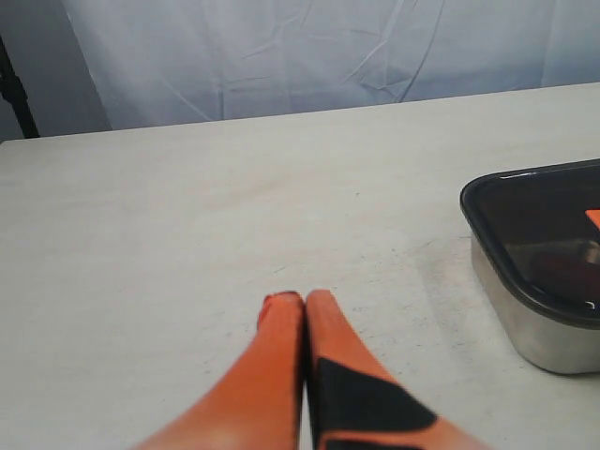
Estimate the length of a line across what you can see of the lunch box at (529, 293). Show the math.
Physical size: about 14.9 cm
Opposite edges: (529, 169), (529, 362)
Apparent size = 362 - 169 = 193 px
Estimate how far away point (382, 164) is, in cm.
54.2
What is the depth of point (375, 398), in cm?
7.1
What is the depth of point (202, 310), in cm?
37.0
